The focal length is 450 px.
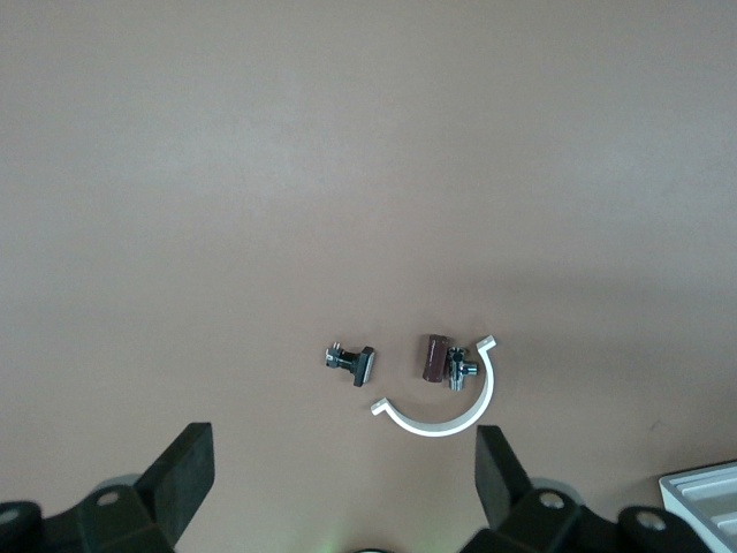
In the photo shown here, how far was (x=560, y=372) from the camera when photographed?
2.054 ft

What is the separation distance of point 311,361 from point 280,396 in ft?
0.241

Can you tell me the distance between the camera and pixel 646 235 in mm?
589

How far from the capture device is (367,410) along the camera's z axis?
65.1 cm

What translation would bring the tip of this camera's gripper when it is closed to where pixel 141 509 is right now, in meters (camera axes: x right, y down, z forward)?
(-0.046, -0.006, -0.056)

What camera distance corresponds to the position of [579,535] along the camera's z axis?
9.7 cm

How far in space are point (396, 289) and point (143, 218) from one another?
0.369 meters

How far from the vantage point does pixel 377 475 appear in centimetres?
66.7

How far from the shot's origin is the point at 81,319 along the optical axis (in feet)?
2.137

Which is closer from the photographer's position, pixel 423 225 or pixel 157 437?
pixel 423 225

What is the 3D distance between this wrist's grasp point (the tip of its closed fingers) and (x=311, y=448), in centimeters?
54.1

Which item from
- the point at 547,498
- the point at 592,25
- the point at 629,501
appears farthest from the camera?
the point at 629,501

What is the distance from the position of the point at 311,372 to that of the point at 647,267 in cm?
48.5

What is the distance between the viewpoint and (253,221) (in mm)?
615

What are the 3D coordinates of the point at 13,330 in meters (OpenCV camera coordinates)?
(-0.535, 0.072, 0.659)

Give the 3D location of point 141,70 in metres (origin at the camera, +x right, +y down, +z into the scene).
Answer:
(-0.308, -0.281, 0.589)

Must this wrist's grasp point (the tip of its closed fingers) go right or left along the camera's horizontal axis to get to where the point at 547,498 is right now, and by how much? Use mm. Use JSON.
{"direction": "right", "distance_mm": 51}

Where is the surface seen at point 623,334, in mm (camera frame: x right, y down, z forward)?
(347, 74, 613)

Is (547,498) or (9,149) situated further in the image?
(9,149)

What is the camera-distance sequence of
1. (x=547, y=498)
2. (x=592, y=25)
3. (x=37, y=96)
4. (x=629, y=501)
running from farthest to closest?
1. (x=629, y=501)
2. (x=37, y=96)
3. (x=592, y=25)
4. (x=547, y=498)

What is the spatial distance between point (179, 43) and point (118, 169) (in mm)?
189

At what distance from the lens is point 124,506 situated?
10.8 centimetres

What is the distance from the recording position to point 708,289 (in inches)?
23.49

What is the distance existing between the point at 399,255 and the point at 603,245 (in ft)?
0.901

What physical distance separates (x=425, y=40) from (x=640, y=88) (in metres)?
0.279

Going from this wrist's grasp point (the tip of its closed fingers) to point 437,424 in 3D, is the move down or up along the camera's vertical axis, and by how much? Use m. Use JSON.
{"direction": "down", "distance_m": 0.144}

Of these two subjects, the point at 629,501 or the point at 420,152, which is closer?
the point at 420,152
